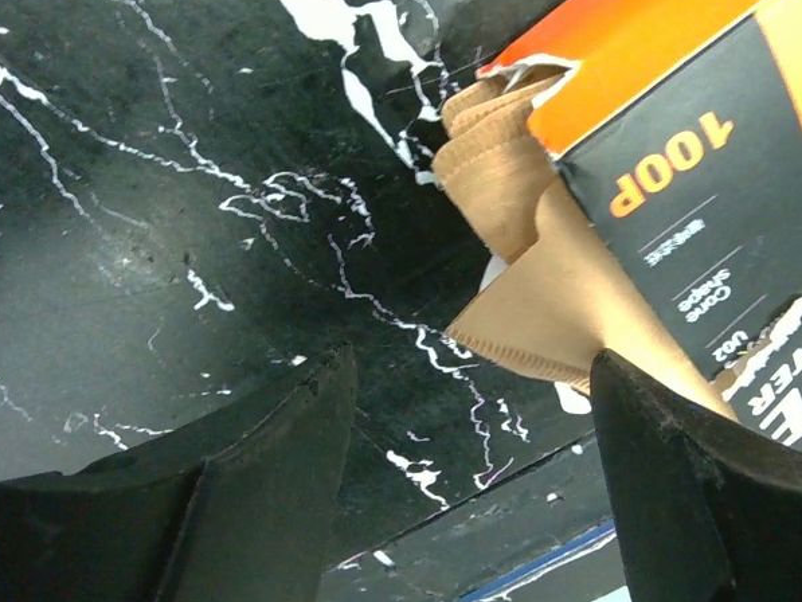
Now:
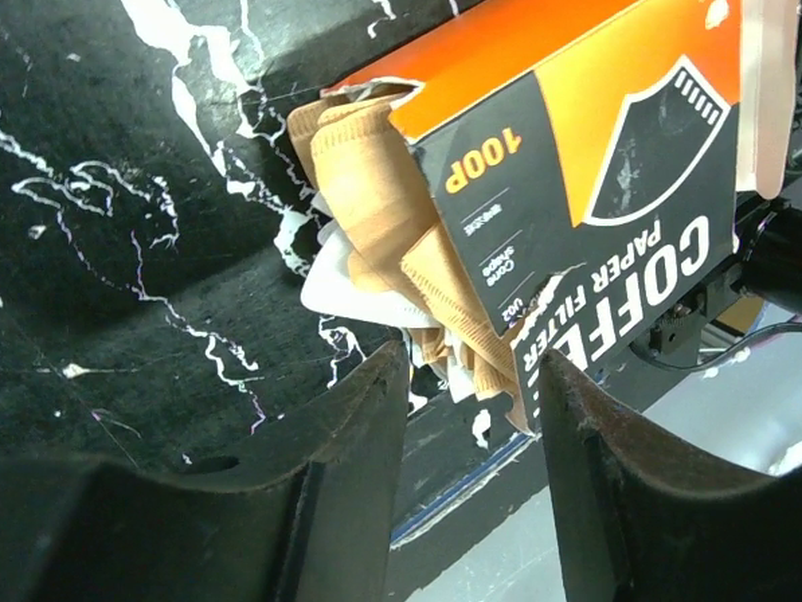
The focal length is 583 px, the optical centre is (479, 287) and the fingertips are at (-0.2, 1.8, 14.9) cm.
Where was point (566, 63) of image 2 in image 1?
out of view
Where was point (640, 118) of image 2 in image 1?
out of view
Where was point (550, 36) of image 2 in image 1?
out of view
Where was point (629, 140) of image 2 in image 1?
out of view
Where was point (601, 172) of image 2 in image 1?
out of view
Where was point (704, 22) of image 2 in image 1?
out of view
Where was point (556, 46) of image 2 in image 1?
out of view
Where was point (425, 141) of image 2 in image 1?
[574, 154]
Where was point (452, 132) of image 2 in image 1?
[615, 135]
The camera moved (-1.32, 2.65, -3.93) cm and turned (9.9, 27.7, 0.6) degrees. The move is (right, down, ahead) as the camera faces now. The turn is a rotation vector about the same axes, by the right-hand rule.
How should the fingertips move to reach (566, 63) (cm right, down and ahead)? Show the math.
In image 1: out of view, so can't triangulate
Depth by eye ≈ 15.8 cm
Right of the camera = (x - centre x) · depth / focal length = (566 - 479) · 15.8 / 583 = 2.4 cm
Down from the camera = (y - centre y) · depth / focal length = (63 - 287) · 15.8 / 583 = -6.1 cm
Offset = (right, down, depth) - fingertips = (2.4, -6.1, 15.8) - (-0.2, 1.8, 14.9) = (2.6, -7.9, 0.9) cm
Would closing now pinch that exact spot? no
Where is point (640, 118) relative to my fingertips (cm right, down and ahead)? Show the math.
In image 1: out of view, so can't triangulate
Depth by eye ≈ 18.5 cm
Right of the camera = (x - centre x) · depth / focal length = (640 - 479) · 18.5 / 583 = 5.1 cm
Down from the camera = (y - centre y) · depth / focal length = (118 - 287) · 18.5 / 583 = -5.4 cm
Offset = (right, down, depth) - fingertips = (5.1, -5.4, 18.5) - (-0.2, 1.8, 14.9) = (5.3, -7.2, 3.6) cm
Would closing now pinch that exact spot? no
